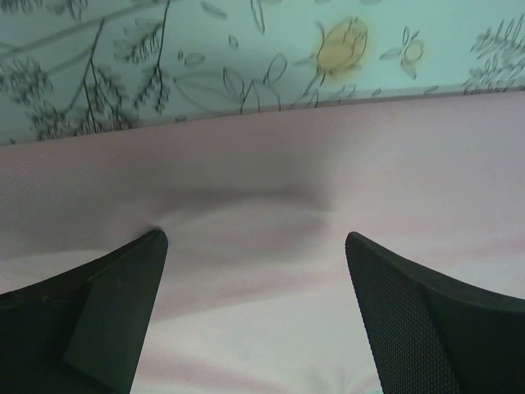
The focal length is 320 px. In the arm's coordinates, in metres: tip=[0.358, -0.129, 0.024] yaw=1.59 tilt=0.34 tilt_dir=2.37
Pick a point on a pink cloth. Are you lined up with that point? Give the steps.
Pink cloth: pixel (257, 197)
Going straight down, the gripper lands at: (249, 228)
Gap right in the picture ≈ 0.004 m
Gap up in the picture ≈ 0.018 m
Picture right, in the arm's axes = (cos(yaw), sin(yaw)) = (cos(1.59), sin(1.59)) = (-0.019, 1.000)
Picture up, in the arm's axes = (-sin(yaw), cos(yaw)) = (-1.000, -0.019)
Move = gap right * picture right + gap up * picture up = 0.004 * (-0.019, 1.000) + 0.018 * (-1.000, -0.019) = (-0.018, 0.004) m
Target = tip + move = (0.358, -0.129) + (-0.018, 0.004) = (0.340, -0.125) m
Distance to move = sqrt((-0.018)^2 + 0.004^2) = 0.018 m
Lined up (within 0.02 m)? 0.018 < 0.02, so yes
